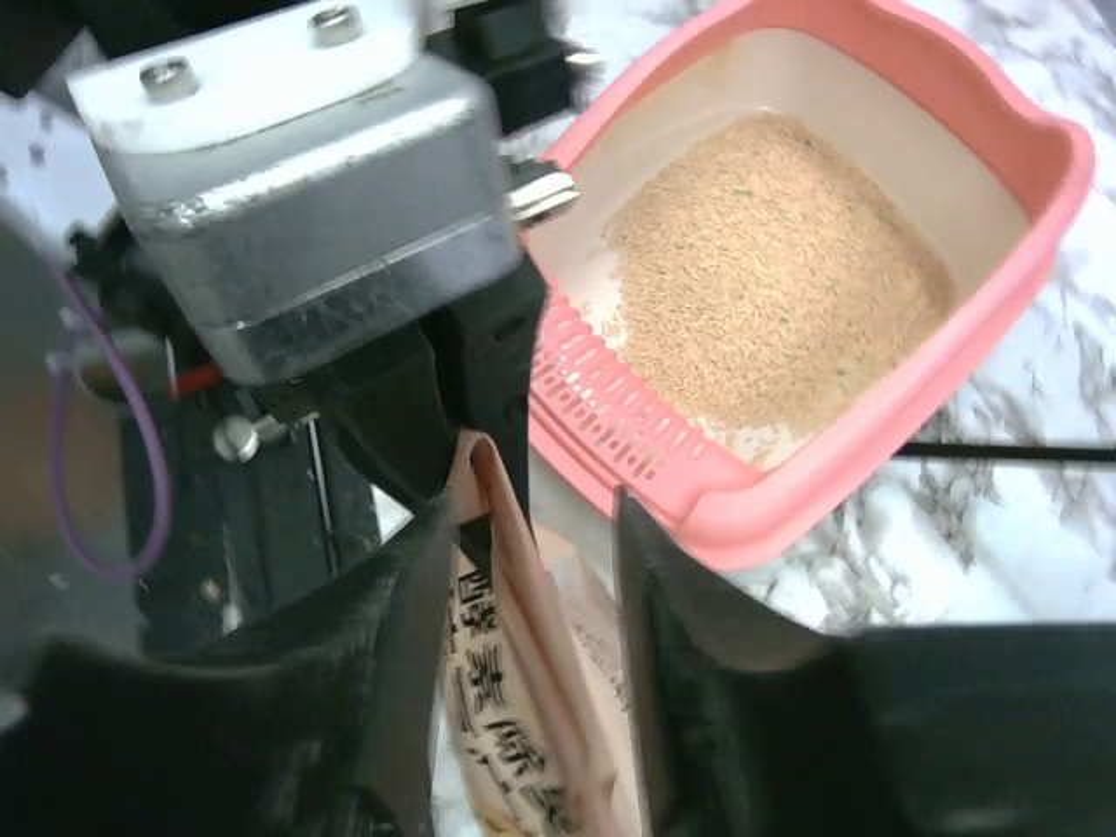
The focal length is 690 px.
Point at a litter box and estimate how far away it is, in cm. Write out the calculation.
Pixel: (989, 175)
Edges: (568, 482), (958, 35)
Size in pixels = √((958 − 568)² + (482 − 35)²) = 593 px
True size ≈ 34.8 cm
Depth = focal length × true size / size in pixels = 690 × 34.8 / 593 = 40.5 cm
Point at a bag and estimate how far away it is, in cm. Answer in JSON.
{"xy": [501, 715], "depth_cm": 22.8}
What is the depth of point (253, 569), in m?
0.444
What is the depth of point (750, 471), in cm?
38.2
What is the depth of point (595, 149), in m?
0.479
